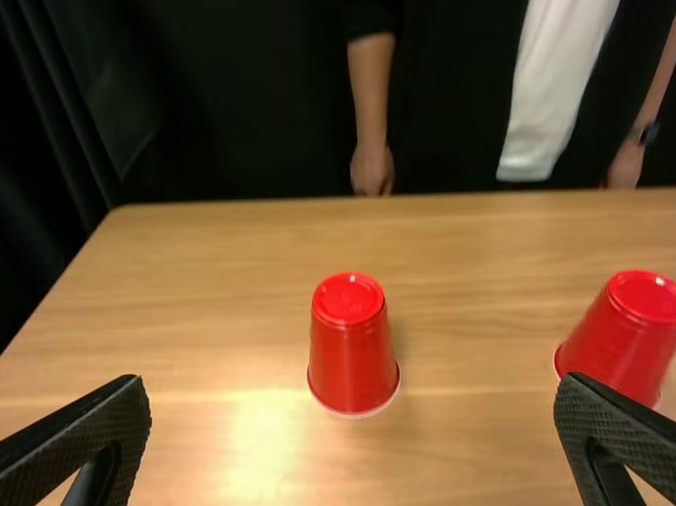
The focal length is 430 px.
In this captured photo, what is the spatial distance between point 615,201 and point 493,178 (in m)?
0.188

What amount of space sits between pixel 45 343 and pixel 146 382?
0.146 meters

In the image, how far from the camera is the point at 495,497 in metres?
0.340

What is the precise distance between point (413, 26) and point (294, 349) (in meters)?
0.487

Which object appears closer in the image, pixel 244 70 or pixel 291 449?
pixel 291 449

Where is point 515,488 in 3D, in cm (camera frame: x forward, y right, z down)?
(34.4, 14.4, 19.2)

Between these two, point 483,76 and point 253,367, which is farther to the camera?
point 483,76

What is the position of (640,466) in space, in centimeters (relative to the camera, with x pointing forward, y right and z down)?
(6.0, 4.3, 3.0)

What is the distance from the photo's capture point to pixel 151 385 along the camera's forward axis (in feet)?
1.447

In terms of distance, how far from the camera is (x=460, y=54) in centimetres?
62.5

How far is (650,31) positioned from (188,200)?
0.798 meters

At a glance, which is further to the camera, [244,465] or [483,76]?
[483,76]

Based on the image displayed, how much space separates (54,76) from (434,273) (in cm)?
66.9

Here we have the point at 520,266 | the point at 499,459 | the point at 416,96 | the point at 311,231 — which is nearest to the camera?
the point at 499,459

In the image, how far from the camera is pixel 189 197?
2.769 feet

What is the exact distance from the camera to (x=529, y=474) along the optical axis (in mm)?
352

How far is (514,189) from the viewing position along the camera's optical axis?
2.439 feet

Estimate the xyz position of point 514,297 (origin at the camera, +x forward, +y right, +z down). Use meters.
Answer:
(0.506, 0.210, 0.053)

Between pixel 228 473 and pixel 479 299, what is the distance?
325 mm

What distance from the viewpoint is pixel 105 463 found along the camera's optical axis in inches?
2.69

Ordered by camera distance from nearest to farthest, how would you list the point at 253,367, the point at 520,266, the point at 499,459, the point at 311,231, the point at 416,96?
the point at 499,459 → the point at 253,367 → the point at 520,266 → the point at 311,231 → the point at 416,96

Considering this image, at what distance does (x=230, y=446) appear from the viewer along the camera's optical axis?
1.269 ft

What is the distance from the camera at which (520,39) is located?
23.36 inches
